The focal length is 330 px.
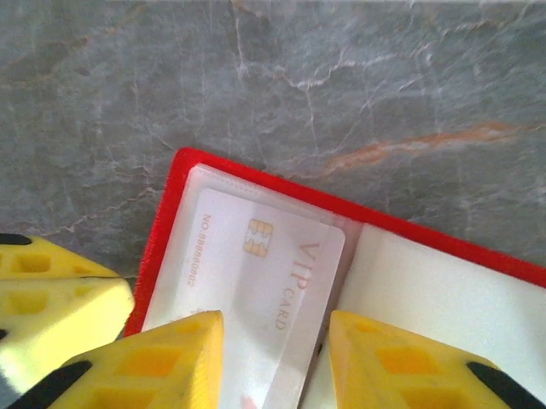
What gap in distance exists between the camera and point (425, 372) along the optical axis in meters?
0.062

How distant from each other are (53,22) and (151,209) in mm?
109

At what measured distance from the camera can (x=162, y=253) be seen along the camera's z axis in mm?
131

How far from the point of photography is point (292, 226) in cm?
10.8

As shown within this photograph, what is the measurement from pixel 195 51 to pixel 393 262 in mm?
107

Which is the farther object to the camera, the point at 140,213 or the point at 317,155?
the point at 140,213

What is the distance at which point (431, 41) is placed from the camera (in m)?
0.101

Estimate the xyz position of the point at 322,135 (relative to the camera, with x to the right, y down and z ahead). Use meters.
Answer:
(0.016, -0.023, 0.113)

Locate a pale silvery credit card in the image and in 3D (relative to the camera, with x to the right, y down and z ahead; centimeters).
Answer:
[256,273], at (-0.7, 2.4, 11.0)

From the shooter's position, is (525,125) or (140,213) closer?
(525,125)

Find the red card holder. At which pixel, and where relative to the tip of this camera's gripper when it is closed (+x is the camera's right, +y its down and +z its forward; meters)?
[162,230], offset (-0.046, -0.024, 0.039)

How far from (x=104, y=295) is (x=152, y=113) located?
75 mm

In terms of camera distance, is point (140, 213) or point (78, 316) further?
point (140, 213)

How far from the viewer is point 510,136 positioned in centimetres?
9.3

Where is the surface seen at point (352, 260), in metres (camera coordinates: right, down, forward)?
(0.023, 0.018, 0.101)

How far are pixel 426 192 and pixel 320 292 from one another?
44 mm

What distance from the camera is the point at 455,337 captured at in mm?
89

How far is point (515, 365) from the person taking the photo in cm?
8.4

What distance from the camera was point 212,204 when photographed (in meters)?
0.121
